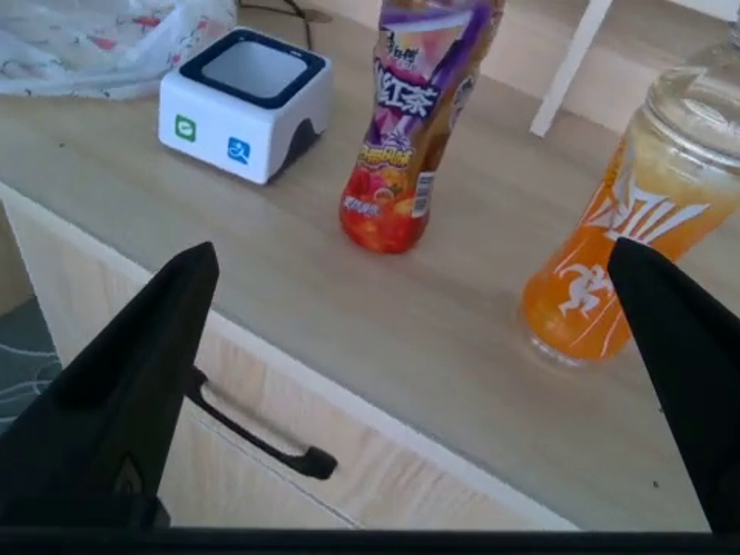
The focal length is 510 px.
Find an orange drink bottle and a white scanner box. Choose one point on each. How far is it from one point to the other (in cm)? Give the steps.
Orange drink bottle: at (662, 193), depth ≈ 23.6 cm
White scanner box: at (244, 104), depth ≈ 36.3 cm
Gap across the image ≈ 24.5 cm
Depth gap = 36.3 - 23.6 = 12.7 cm
Distance = sqrt(gap across the image^2 + depth gap^2) = sqrt(24.5^2 + 12.7^2) = 27.6 cm
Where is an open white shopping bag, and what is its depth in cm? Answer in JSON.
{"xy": [26, 47], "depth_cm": 46.4}
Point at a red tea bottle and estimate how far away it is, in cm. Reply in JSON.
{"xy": [406, 124], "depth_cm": 29.4}
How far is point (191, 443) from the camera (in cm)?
45.7
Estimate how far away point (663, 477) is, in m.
0.284
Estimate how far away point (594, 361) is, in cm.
33.3
